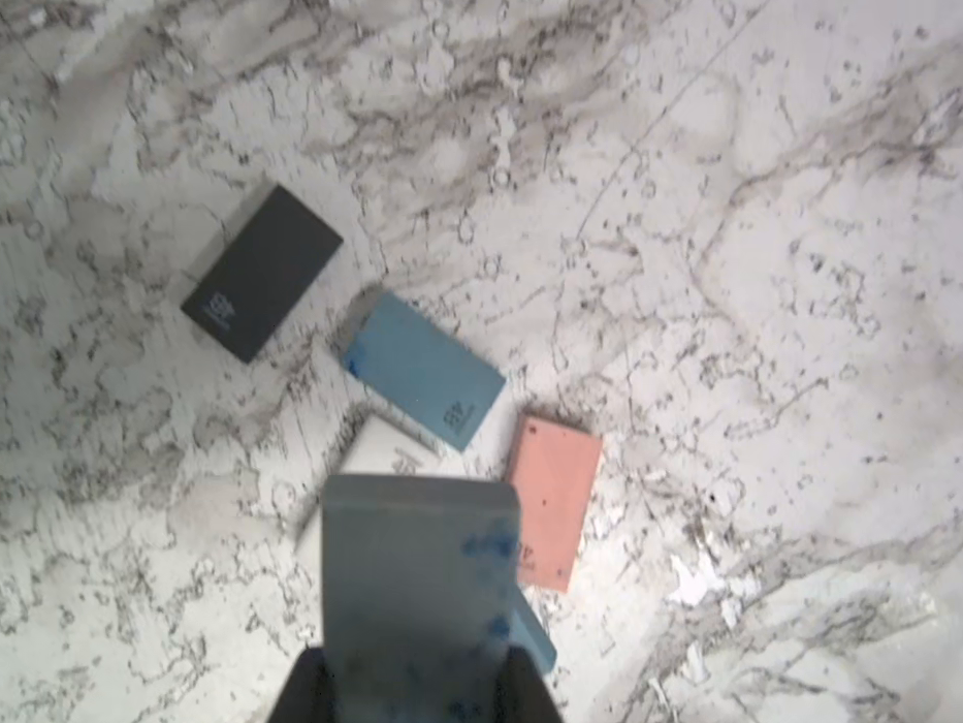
Please tell me how long the black eraser is. Give it in cm. Number only.
4

Does a 1.1 centimeters opening suffice to grasp the black eraser across its width? Yes or no?
No.

What's the distance to the black eraser from the camera position (cm)? Number only.
20

